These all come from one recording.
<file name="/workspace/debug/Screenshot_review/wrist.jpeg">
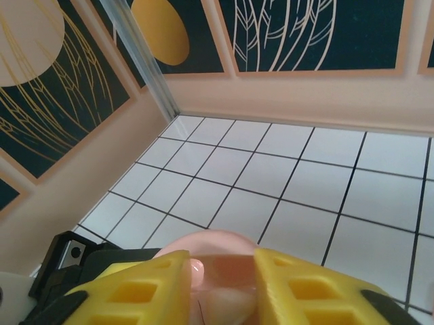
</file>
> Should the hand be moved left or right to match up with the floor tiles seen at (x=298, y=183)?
That's right.
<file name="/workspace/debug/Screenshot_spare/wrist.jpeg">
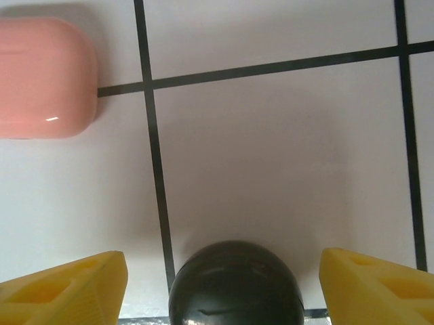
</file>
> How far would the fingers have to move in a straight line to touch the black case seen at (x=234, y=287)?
approx 9mm
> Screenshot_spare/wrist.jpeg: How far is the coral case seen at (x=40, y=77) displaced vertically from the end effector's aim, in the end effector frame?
Go 58mm up.
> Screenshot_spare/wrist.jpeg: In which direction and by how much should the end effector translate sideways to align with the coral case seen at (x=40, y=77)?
Approximately 64mm to the left.
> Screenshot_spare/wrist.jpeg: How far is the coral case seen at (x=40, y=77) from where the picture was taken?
Estimated at 93mm.
